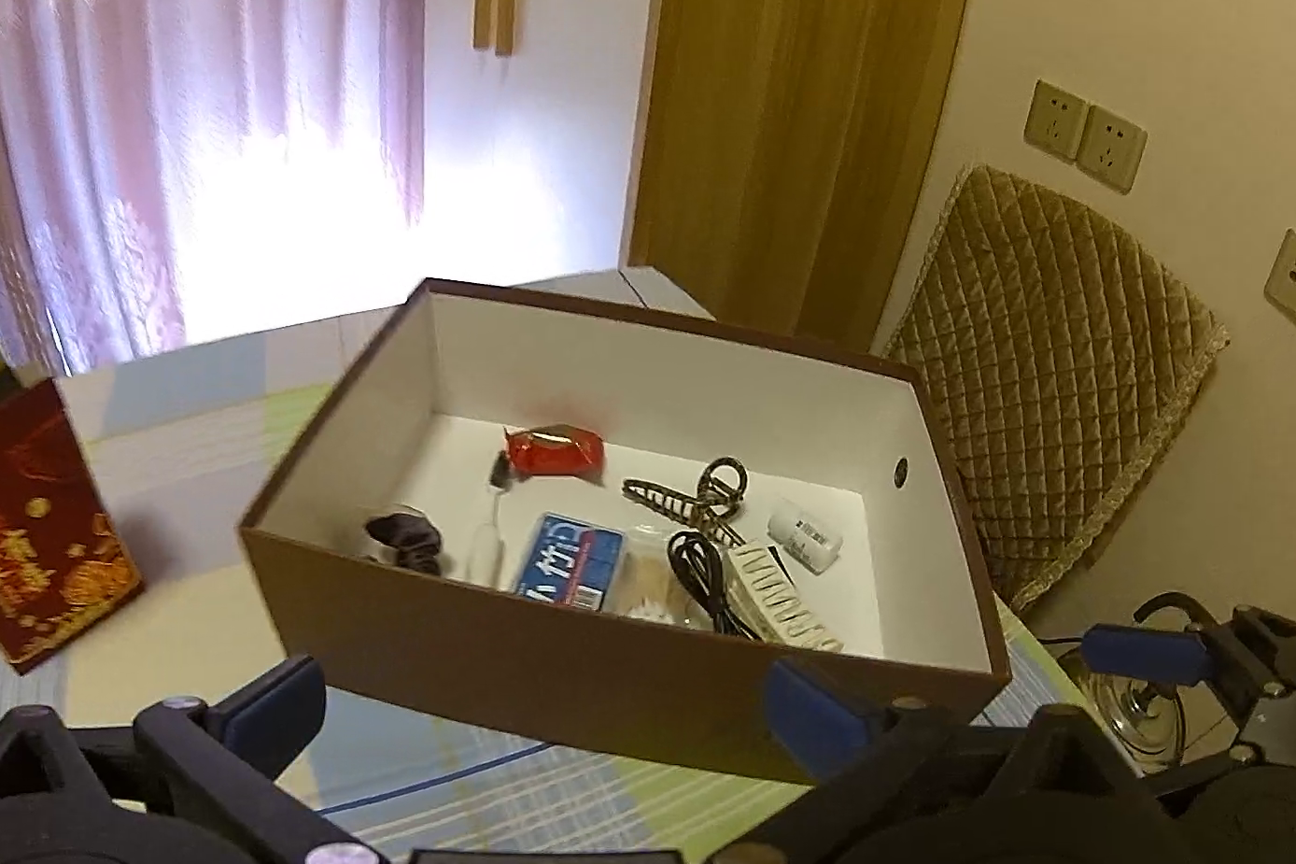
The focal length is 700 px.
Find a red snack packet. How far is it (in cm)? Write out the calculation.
Position in the image: (561, 447)
Edge pixels: (507, 449), (603, 454)
Apparent size = √((603 − 507)² + (454 − 449)²) = 96 px
Physical size ≈ 6.8 cm
Depth = focal length × physical size / apparent size = 700 × 6.8 / 96 = 49.6 cm
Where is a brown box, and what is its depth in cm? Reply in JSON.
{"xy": [468, 362], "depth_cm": 48.8}
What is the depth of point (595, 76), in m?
0.680
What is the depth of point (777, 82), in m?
0.644
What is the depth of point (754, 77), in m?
0.630
